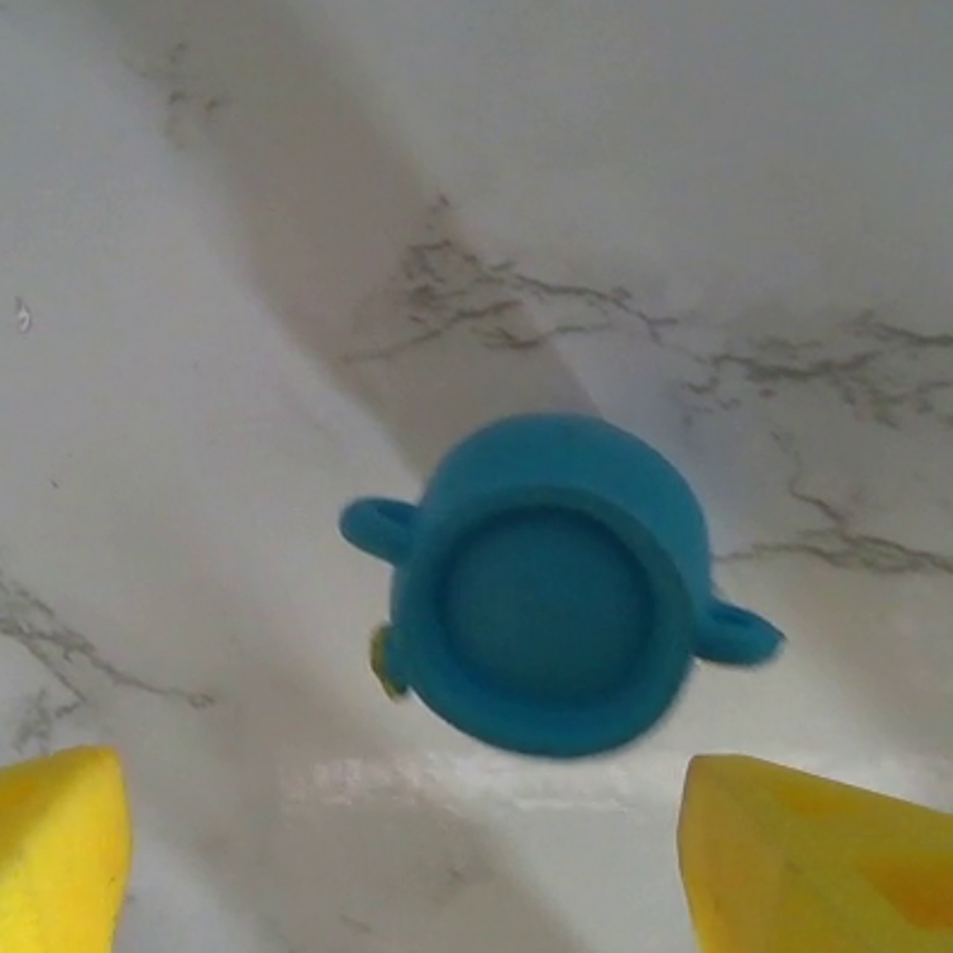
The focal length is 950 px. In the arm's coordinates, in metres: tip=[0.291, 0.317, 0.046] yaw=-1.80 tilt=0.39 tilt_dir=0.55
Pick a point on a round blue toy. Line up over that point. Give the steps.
Round blue toy: at (559, 617)
Going straight down, the gripper lands at: (475, 677)
Offset right in the picture ≈ 0.016 m
Offset up in the picture ≈ 0.024 m
Picture right, in the arm's axes = (cos(yaw), sin(yaw)) = (cos(-1.80), sin(-1.80)) = (-0.227, -0.974)
Picture up, in the arm's axes = (-sin(yaw), cos(yaw)) = (0.974, -0.227)
Move = offset right × picture right + offset up × picture up = 0.016 × (-0.227, -0.974) + 0.024 × (0.974, -0.227) = (0.020, -0.021) m
Target = tip + move = (0.291, 0.317) + (0.020, -0.021) = (0.311, 0.296) m
Distance to move = √(0.020² + (-0.021)²) = 0.029 m
Lined up to begin with (within 0.02 m)? 0.029 ≥ 0.02, so no
